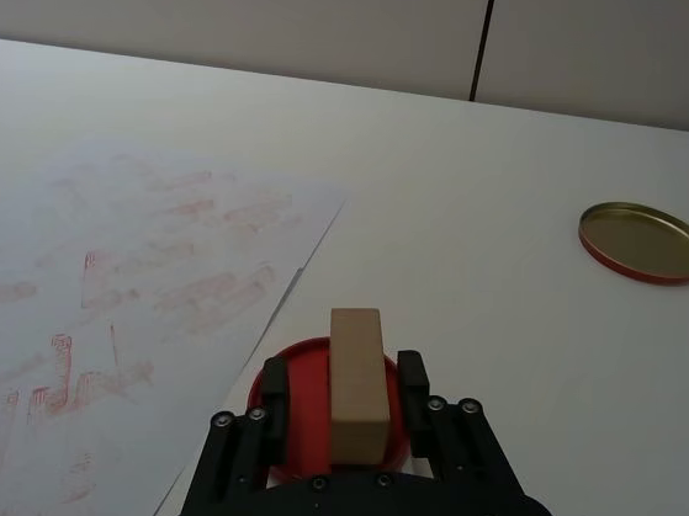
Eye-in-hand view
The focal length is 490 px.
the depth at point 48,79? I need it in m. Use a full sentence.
From the look of it, point 48,79 is 0.426 m from the camera.
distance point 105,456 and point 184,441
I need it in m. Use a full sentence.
Point 105,456 and point 184,441 sit about 0.030 m from each other.
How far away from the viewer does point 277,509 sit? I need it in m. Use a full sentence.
Along the camera's viewing axis, point 277,509 is 0.105 m out.
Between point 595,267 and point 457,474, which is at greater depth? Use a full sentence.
In this photo, of point 595,267 and point 457,474, the more distant one is point 595,267.
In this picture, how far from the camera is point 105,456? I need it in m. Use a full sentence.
Point 105,456 sits 0.184 m from the camera.
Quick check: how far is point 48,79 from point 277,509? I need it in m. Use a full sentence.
The distance separating point 48,79 and point 277,509 is roughly 0.463 m.
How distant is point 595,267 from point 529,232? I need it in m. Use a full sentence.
The Euclidean distance from point 529,232 to point 595,267 measures 0.041 m.
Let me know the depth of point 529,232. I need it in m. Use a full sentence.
Relative to the camera, point 529,232 sits at a depth of 0.290 m.
